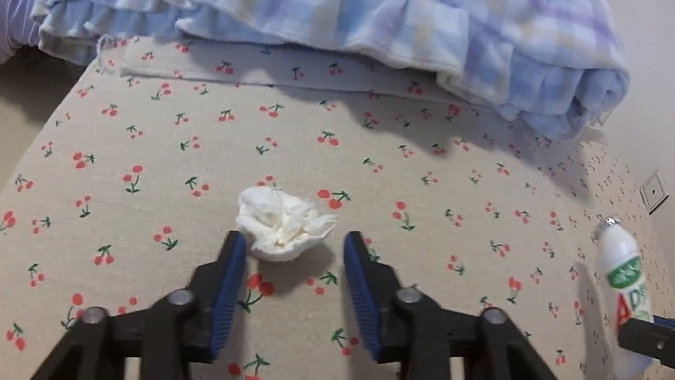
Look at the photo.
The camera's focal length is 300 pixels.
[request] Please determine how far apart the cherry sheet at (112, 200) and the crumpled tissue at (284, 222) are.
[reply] 9.2 centimeters.
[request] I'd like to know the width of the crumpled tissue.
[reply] 3.8 centimeters.
